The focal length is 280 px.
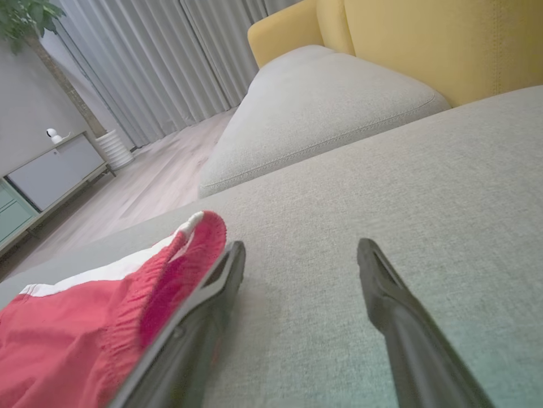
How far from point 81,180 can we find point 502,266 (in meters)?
3.010

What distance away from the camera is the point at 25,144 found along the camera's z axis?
2.505 m

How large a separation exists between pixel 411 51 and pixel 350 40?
91.1 cm

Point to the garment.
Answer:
[76, 335]

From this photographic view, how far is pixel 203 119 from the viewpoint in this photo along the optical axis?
3750 millimetres

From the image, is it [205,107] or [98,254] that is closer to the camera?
[98,254]

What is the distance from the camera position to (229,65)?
3.430 m

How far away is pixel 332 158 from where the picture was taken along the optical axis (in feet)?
1.149

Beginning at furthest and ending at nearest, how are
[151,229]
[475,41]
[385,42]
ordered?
1. [385,42]
2. [475,41]
3. [151,229]

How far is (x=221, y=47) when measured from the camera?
3.343 meters

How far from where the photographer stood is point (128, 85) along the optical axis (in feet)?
11.741

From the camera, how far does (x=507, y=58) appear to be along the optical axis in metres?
0.405

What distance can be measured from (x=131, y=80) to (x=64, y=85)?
2.429 ft

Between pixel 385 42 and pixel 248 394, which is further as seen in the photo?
pixel 385 42

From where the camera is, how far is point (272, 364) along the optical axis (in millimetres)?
151

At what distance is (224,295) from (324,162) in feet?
0.961

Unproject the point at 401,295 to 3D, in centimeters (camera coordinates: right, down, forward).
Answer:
(3.6, 2.5, 7.2)

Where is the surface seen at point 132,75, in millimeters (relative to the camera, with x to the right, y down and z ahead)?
(-1619, -1504, 3513)
